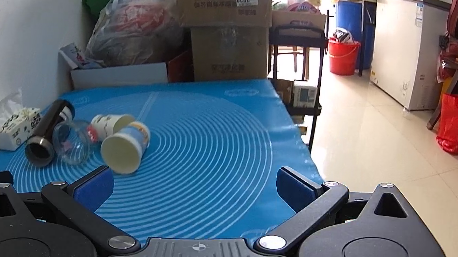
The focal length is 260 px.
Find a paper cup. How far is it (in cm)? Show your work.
Position in the image: (123, 149)
Edges: (118, 132), (139, 165)
Size in pixels = sqrt((139 - 118)^2 + (165 - 132)^2) = 39 px
Real size ≈ 6.3 cm
Depth = focal length * real size / size in pixels = 260 * 6.3 / 39 = 42.0 cm
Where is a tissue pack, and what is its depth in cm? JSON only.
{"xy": [7, 137], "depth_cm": 45.6}
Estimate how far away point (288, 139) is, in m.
0.460
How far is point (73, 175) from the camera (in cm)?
40.0
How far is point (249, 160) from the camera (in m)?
0.416
